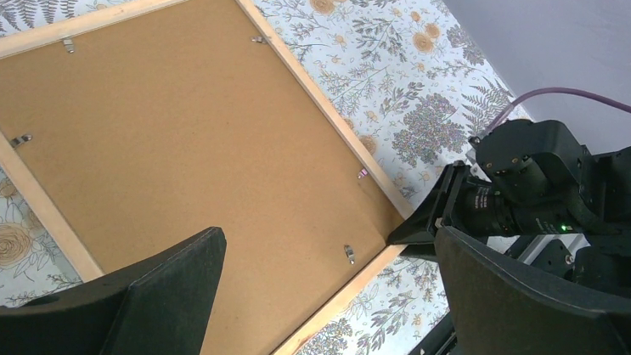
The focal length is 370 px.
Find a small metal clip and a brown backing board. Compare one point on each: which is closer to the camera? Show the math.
Small metal clip: at (26, 138), depth ≈ 36.1 cm
Brown backing board: at (186, 142), depth ≈ 41.7 cm
Comparison: 36.1 < 41.7
Closer: small metal clip
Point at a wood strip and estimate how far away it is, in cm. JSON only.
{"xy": [339, 301], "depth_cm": 41.8}
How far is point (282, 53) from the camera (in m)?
0.500
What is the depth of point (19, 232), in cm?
33.6
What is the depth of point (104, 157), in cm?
38.1
